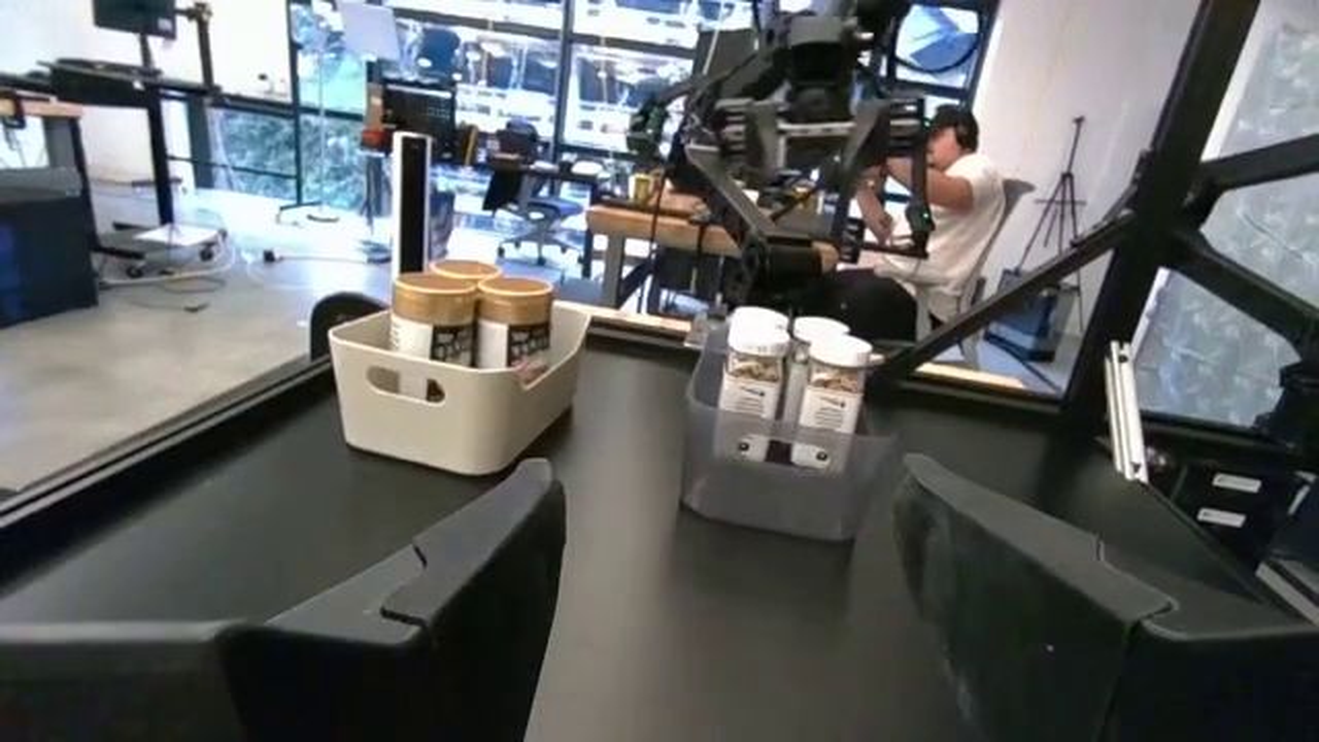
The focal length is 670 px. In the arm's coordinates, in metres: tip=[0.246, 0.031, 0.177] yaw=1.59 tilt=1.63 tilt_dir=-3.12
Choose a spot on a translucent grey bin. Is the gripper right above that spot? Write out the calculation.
Translucent grey bin: at (794, 464)
Going straight down, the gripper lands: below the picture
Offset right in the picture: about 0.089 m
Offset up in the picture: about 0.297 m
Picture right, in the arm's axes = (cos(yaw), sin(yaw)) = (cos(1.59), sin(1.59)) = (-0.019, 1.000)
Picture up, in the arm's axes = (-sin(yaw), cos(yaw)) = (-1.000, -0.019)
Move = offset right * picture right + offset up * picture up = 0.089 * (-0.019, 1.000) + 0.297 * (-1.000, -0.019) = (-0.299, 0.083) m
New position = tip + move = (0.246, 0.031) + (-0.299, 0.083) = (-0.053, 0.114) m
Distance to move = sqrt((-0.299)^2 + 0.083^2) = 0.310 m
Lined up (within 0.02 m)? 0.310 >= 0.02, so no
